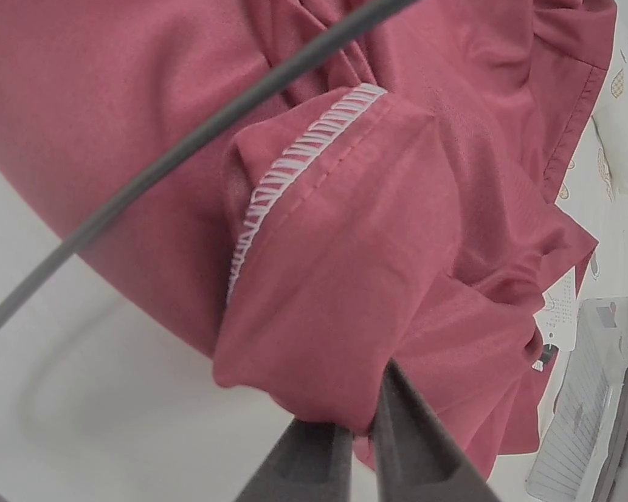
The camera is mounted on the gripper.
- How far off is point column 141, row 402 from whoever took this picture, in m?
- 0.083 metres
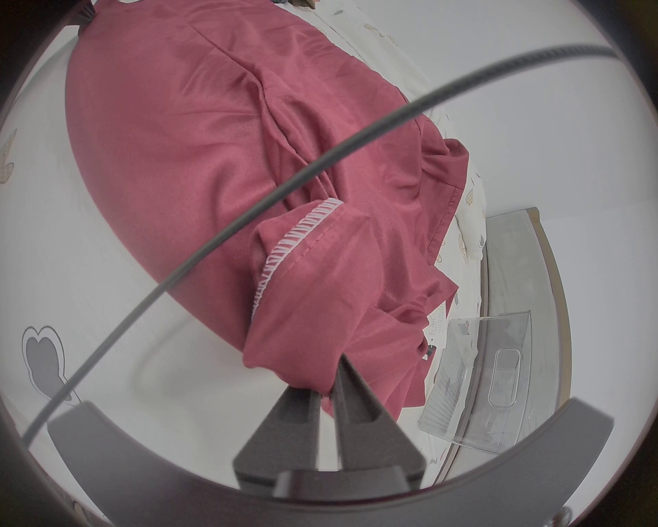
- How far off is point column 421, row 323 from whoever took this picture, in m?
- 0.131 metres
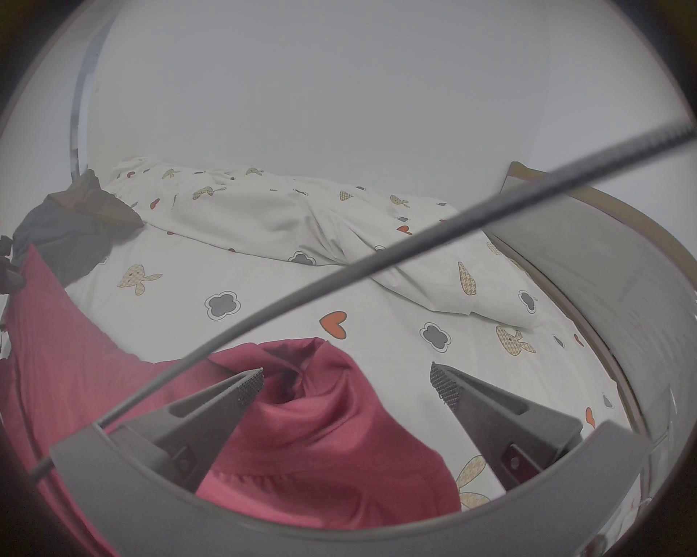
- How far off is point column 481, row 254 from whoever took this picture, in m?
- 0.347 metres
